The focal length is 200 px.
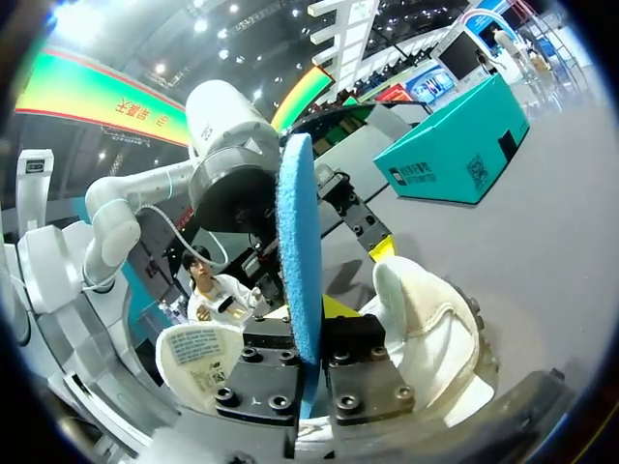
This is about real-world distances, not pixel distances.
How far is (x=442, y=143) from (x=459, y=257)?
166mm

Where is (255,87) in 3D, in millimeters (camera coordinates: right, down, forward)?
(-1769, -4116, 5090)

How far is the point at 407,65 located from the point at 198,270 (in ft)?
29.143

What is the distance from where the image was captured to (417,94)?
5.338 meters

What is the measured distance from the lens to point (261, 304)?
0.675m

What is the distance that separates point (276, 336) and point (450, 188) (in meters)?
0.356

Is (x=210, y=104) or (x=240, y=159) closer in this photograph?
(x=240, y=159)

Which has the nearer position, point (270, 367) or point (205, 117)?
point (270, 367)

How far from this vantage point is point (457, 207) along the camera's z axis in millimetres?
291

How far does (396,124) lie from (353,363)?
2.548 ft

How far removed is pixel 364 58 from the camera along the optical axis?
5.526 m

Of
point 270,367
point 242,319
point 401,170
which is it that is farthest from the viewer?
point 242,319

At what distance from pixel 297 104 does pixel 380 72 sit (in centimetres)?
336.8

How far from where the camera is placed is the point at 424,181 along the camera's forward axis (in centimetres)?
37.6

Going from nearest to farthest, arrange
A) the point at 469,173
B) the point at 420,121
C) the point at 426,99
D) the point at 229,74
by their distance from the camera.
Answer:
the point at 469,173 < the point at 420,121 < the point at 229,74 < the point at 426,99

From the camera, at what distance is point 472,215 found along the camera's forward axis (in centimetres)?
23.9

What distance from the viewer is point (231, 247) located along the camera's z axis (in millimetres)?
2621

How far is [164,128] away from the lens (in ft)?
13.311

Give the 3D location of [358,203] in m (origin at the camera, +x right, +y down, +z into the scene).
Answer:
(0.033, -0.014, 0.150)

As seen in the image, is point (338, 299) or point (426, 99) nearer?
point (338, 299)

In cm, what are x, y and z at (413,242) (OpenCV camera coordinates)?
(17.1, 3.4, 32.3)

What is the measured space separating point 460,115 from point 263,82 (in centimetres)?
662.0

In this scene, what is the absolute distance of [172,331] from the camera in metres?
0.087
